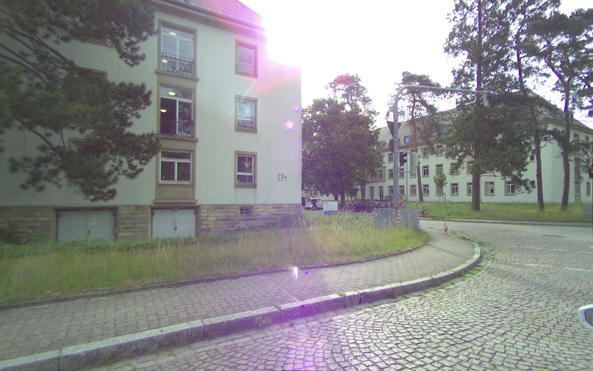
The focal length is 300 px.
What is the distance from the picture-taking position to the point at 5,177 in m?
13.8

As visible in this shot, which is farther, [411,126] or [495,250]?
[411,126]

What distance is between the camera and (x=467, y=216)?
2174 centimetres

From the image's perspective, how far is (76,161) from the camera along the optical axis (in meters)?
9.00

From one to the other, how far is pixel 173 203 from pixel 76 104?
996 cm

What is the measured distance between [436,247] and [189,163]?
14213 mm

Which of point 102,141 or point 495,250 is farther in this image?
point 102,141

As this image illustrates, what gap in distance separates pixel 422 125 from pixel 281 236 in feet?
154

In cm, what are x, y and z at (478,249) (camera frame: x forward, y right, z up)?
(918, 542, -179)

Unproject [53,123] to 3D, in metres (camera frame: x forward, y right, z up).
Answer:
(8.17, -6.59, 1.65)

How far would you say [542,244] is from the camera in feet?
32.3

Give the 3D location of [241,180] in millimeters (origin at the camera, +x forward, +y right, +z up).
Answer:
(21225, -3998, 515)

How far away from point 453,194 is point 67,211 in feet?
180

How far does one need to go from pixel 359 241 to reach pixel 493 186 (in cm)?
4956

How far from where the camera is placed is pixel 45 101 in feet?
25.2

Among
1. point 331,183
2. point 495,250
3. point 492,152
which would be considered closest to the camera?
point 495,250

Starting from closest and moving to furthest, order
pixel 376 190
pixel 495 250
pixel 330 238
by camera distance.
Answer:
pixel 330 238 → pixel 495 250 → pixel 376 190

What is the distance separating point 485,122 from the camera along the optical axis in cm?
2356

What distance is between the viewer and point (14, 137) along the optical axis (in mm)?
13945

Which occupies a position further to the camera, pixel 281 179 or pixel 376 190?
pixel 376 190

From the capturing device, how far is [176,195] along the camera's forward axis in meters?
17.4

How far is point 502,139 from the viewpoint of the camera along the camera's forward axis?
2508 centimetres

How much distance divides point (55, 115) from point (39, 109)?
1.32ft
